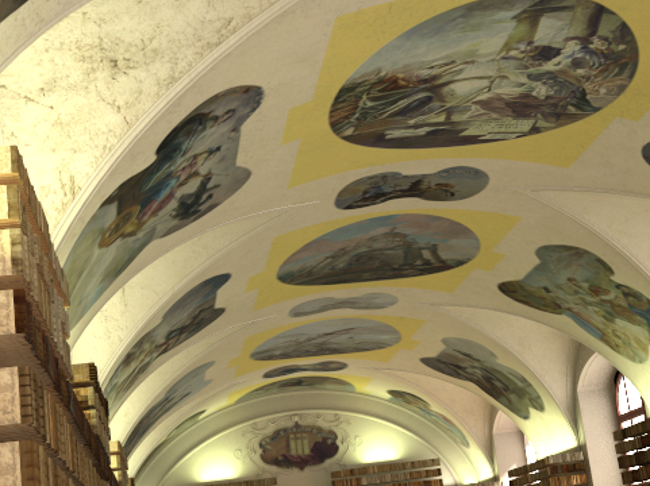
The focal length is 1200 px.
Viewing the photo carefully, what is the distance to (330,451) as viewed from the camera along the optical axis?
3709 cm

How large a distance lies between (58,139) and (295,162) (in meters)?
5.10

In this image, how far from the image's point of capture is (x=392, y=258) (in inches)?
902

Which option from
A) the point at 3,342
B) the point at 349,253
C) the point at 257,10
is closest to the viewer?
the point at 3,342

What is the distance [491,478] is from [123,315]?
19.8m

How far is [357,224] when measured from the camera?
20334mm

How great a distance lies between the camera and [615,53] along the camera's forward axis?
14.2 m

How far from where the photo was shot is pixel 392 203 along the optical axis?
19.4 metres

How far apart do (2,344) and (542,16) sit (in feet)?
25.5

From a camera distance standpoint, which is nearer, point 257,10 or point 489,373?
point 257,10

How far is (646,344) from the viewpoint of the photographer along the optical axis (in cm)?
2254

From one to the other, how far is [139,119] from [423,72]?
4148 millimetres

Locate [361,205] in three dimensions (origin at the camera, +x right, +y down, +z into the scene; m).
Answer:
(0.59, -0.60, 19.28)

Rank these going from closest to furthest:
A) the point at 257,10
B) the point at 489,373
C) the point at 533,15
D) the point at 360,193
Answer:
the point at 257,10 → the point at 533,15 → the point at 360,193 → the point at 489,373

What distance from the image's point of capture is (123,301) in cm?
1884

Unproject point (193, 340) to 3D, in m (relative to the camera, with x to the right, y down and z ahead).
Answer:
(-2.63, 1.97, 24.12)

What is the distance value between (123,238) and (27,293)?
6.01 meters

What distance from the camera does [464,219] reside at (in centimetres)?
2051

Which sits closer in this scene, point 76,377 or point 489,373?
point 76,377

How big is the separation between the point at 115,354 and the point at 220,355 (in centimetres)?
872

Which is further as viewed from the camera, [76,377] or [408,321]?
[408,321]

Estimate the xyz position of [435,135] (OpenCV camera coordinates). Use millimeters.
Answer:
(1540, -1490, 16612)

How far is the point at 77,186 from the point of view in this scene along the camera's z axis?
459 inches
